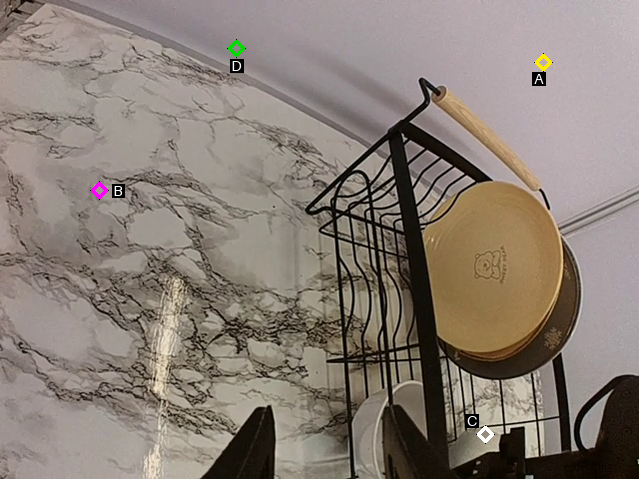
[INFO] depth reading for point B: 24.6 cm
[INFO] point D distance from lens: 39.0 cm
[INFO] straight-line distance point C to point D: 60.8 cm
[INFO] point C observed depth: 35.7 cm
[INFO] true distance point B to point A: 58.2 cm
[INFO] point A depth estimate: 37.6 cm
